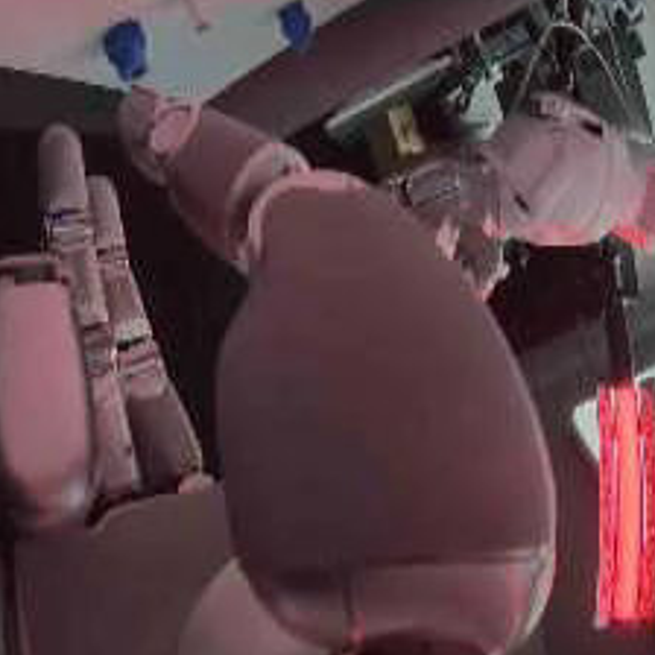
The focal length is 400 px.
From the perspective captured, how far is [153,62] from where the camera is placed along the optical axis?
20.1 cm

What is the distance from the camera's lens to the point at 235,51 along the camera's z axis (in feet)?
0.83

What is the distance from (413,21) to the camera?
382 mm

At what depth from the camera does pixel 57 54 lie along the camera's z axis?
0.14 m

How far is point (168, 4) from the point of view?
15.7 centimetres

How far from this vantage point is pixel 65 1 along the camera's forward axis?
0.365 ft

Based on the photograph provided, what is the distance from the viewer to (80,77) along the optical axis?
0.552ft

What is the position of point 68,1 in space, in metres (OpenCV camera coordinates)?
(-0.100, -0.107, 0.113)

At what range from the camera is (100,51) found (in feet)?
0.52

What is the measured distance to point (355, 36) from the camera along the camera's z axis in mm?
351
